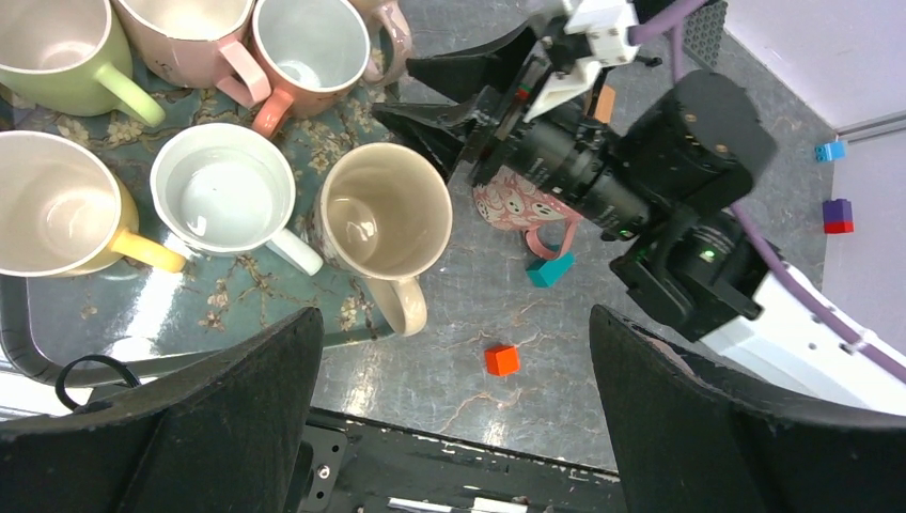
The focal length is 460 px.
**Question:** Which direction, left or right as seen by the camera, moves the cream mug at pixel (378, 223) horizontally farther from the teal block at pixel (545, 271)?
**Answer:** Left.

**Question:** If a robot asked for the item further right, in the camera's view, chose wrongly, which did it take, the teal block at pixel (545, 271) or the cream mug?
**Answer:** The cream mug.

**Question:** If this photo were flipped left to right, which half would the part of the tray at pixel (130, 312) appear in, left or right?
**Answer:** Right.

**Question:** If the tray at pixel (130, 312) is the target, which direction of camera turn would correct the aim, right or left?
**Answer:** Left.

